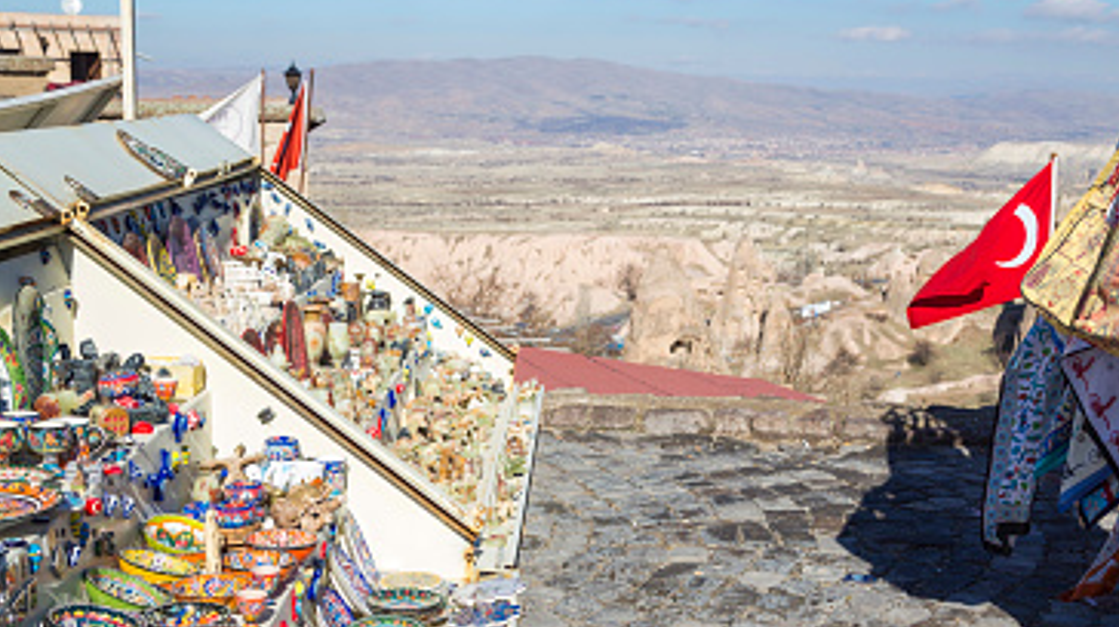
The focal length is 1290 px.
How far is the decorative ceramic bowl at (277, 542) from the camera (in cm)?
585.5
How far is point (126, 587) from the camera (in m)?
5.055
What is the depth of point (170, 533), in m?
5.695
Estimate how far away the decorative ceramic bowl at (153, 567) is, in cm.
540.6
